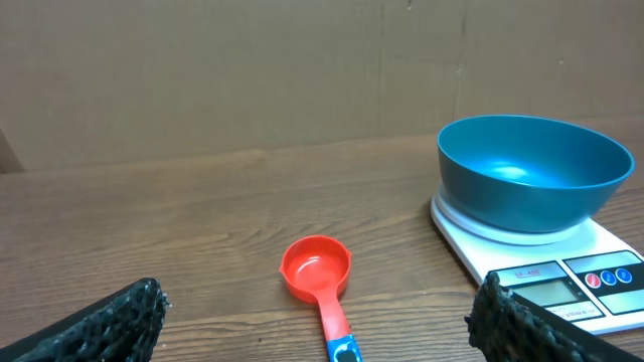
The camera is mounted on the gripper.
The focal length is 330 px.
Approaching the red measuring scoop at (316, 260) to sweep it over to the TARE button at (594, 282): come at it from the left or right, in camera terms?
left
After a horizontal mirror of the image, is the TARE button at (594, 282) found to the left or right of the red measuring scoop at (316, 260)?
left
